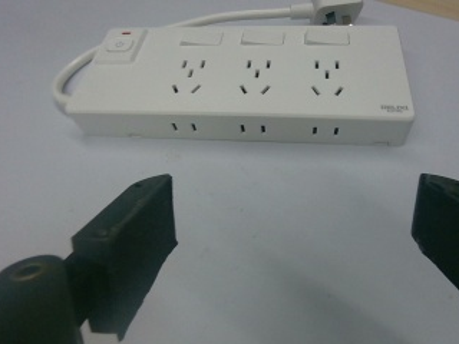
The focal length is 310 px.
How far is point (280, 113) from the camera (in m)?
0.180
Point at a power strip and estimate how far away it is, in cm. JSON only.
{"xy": [283, 83], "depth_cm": 19.2}
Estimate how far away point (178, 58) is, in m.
0.212
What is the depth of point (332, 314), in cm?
14.4
